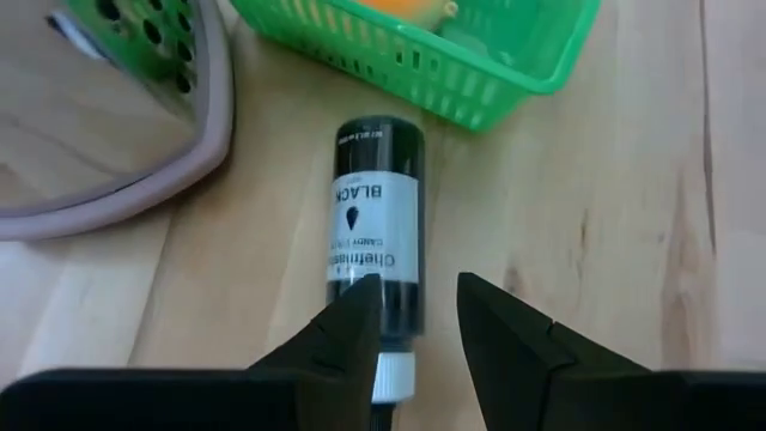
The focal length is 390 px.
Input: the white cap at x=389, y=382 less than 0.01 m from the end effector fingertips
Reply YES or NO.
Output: NO
